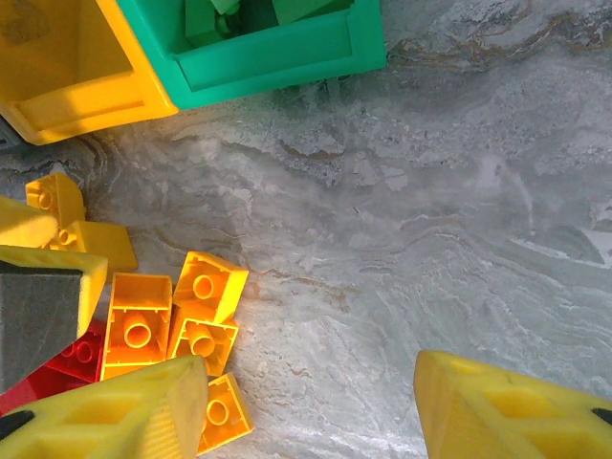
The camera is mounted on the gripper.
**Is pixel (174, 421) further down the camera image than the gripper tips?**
Yes.

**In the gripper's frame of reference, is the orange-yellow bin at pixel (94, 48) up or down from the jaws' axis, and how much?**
7.7 cm up.

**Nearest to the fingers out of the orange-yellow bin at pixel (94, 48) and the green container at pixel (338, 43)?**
The green container.

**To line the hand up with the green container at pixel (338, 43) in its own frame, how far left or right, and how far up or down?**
1.5 cm right / 7.7 cm up.

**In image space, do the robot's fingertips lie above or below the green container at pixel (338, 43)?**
Below.

